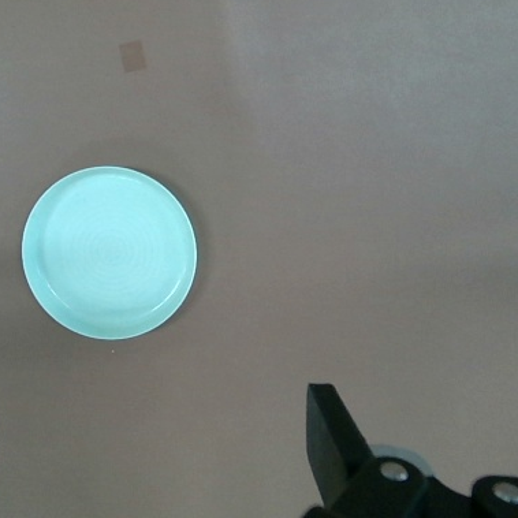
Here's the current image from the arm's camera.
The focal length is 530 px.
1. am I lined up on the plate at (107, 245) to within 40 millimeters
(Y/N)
N
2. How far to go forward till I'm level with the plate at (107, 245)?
~407 millimeters
